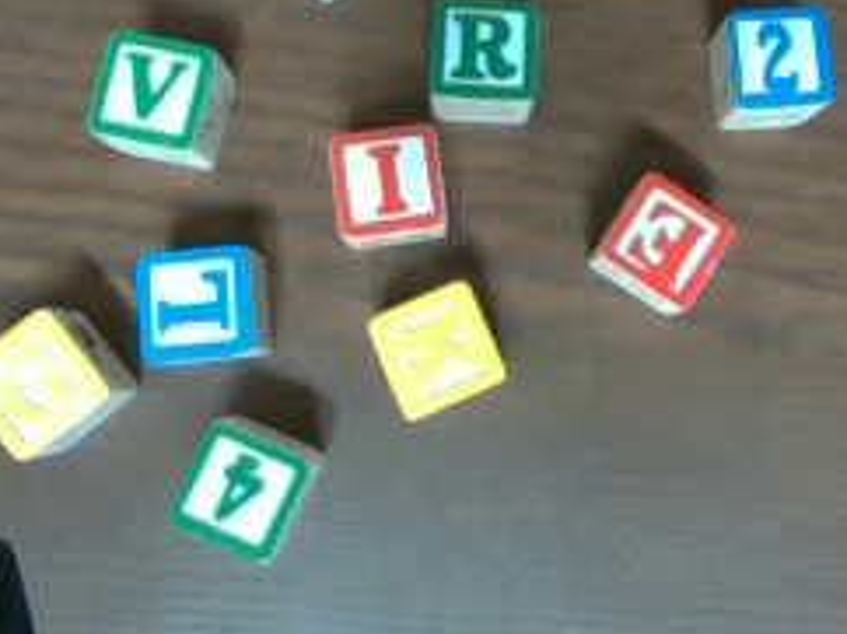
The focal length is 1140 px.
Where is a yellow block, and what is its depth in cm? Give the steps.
Position in the image: (428, 338)
Opposite edges: (385, 373), (488, 329)
Size in the image = sqrt((488 - 385)^2 + (373 - 329)^2) = 112 px
Real size ≈ 3.1 cm
Distance = focal length * real size / size in the image = 1140 * 3.1 / 112 = 31.6 cm
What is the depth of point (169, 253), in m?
0.31
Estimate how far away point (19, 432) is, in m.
0.30
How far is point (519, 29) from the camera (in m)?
0.33
